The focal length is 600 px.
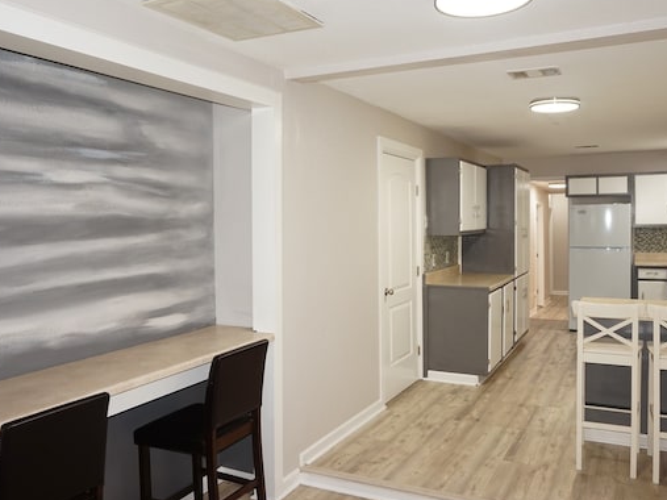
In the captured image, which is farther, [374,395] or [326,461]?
[374,395]

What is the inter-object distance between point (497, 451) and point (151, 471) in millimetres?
2150

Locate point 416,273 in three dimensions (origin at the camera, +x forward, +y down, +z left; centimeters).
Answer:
(545, 21, -76)

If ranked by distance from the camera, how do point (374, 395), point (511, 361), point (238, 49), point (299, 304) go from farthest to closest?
point (511, 361), point (374, 395), point (299, 304), point (238, 49)

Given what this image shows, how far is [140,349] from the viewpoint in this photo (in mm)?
2949

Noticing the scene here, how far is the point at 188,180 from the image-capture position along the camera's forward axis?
3405 millimetres

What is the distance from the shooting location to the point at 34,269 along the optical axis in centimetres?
254

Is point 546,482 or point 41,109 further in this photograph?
point 546,482

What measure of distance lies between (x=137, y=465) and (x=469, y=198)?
13.0ft

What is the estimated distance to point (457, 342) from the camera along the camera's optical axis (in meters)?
5.48

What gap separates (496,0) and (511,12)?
12.0 inches

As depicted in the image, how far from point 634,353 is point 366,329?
1.85m

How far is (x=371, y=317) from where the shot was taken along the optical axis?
4541mm

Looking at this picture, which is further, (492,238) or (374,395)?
(492,238)

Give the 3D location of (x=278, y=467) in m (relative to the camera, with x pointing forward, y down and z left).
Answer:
(3.43, 1.24, 0.31)

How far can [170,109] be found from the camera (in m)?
3.26

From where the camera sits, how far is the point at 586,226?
302 inches

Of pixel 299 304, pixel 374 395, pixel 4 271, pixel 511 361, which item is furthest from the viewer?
pixel 511 361

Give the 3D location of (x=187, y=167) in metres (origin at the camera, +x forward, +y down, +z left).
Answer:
(3.39, -0.46, 0.82)

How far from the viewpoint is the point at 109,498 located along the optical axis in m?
2.92

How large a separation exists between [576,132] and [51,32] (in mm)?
5262

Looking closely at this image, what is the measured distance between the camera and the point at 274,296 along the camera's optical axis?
3392mm

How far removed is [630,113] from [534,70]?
76.9 inches
